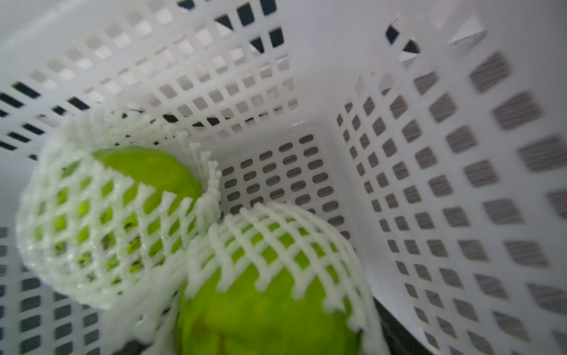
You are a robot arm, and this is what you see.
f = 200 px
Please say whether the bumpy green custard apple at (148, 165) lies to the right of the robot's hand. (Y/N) N
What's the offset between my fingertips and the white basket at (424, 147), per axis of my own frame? Right: 53 mm, up: 66 mm and forward: 5 mm
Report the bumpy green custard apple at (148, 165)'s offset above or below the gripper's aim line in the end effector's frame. Up: 54 mm
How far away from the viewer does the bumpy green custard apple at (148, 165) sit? 88 mm
